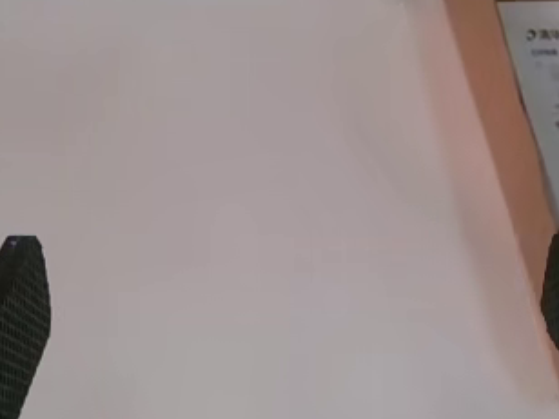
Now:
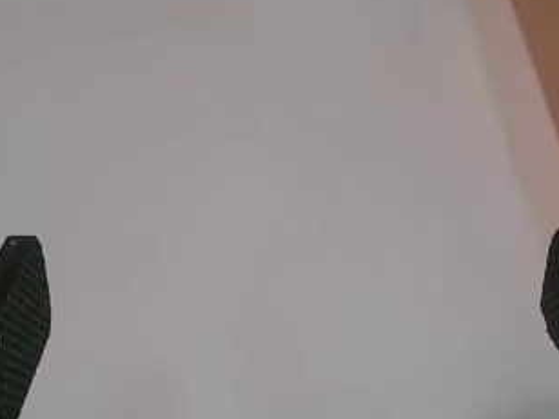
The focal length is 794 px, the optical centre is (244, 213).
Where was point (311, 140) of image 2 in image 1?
[272, 198]
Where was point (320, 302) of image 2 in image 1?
[273, 348]
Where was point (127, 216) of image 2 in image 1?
[97, 263]
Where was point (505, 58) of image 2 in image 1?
[457, 129]
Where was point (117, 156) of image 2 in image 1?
[90, 208]
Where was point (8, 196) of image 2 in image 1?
out of view
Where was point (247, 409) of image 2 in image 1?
out of view
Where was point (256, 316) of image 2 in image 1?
[212, 360]
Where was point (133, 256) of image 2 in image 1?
[100, 300]
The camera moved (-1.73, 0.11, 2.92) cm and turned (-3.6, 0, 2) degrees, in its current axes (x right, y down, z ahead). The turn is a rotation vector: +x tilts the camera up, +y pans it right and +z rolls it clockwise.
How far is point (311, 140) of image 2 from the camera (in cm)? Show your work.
In image 1: (272, 198)
Lens distortion: small
With the camera's turn undone = (272, 198) rotated by (3.6, 0, -2) degrees = (271, 147)
Parallax in x = 271 - 311 = -40 px
Pixels from centre = 271 - 244 = 27 px
Depth = (focal length × move right - pixels from centre × move ahead) / parallax = (794 × (-1.73) - 27 × 2.92) / (-40) = (-1373.62 - 78.84) / (-40) = -1452.46 / (-40) = 36.3 cm
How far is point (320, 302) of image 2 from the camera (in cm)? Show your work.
In image 1: (273, 348)
Lens distortion: small
With the camera's turn undone = (273, 348) rotated by (3.6, 0, -2) degrees = (277, 296)
Parallax in x = 277 - 320 = -43 px
Pixels from centre = 277 - 244 = 33 px
Depth = (focal length × move right - pixels from centre × move ahead) / parallax = (794 × (-1.73) - 33 × 2.92) / (-43) = (-1373.62 - 96.36) / (-43) = -1469.98 / (-43) = 34.2 cm
